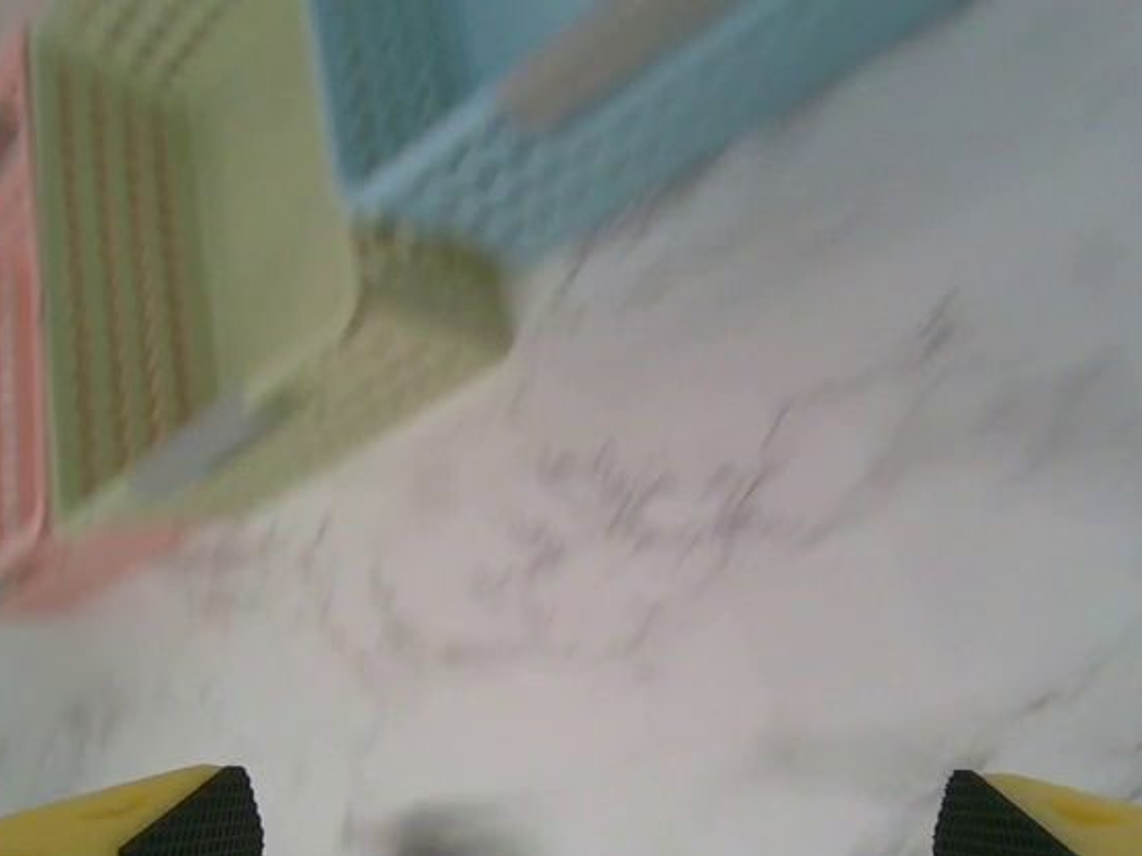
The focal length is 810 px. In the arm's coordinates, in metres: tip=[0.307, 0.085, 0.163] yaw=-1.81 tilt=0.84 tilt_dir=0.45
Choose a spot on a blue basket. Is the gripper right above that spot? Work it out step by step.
Blue basket: at (496, 123)
Spot straight below the gripper: (928, 708)
Offset right in the picture ≈ -0.081 m
Offset up in the picture ≈ 0.154 m
Picture right, in the arm's axes = (cos(yaw), sin(yaw)) = (cos(-1.81), sin(-1.81)) = (-0.237, -0.972)
Picture up, in the arm's axes = (-sin(yaw), cos(yaw)) = (0.972, -0.237)
Move = offset right * picture right + offset up * picture up = -0.081 * (-0.237, -0.972) + 0.154 * (0.972, -0.237) = (0.169, 0.042) m
Target = tip + move = (0.307, 0.085) + (0.169, 0.042) = (0.476, 0.127) m
Length of the move = sqrt(0.169^2 + 0.042^2) = 0.174 m
Lined up (within 0.02 m)? 0.174 >= 0.02, so no
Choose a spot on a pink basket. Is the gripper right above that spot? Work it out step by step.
Pink basket: at (1, 558)
Spot straight below the gripper: (928, 708)
Offset right in the picture ≈ -0.383 m
Offset up in the picture ≈ 0.051 m
Picture right, in the arm's axes = (cos(yaw), sin(yaw)) = (cos(-1.81), sin(-1.81)) = (-0.237, -0.972)
Picture up, in the arm's axes = (-sin(yaw), cos(yaw)) = (0.972, -0.237)
Move = offset right * picture right + offset up * picture up = -0.383 * (-0.237, -0.972) + 0.051 * (0.972, -0.237) = (0.140, 0.360) m
Target = tip + move = (0.307, 0.085) + (0.140, 0.360) = (0.447, 0.445) m
Length of the move = sqrt(0.140^2 + 0.360^2) = 0.386 m
Lined up (within 0.02 m)? 0.386 >= 0.02, so no
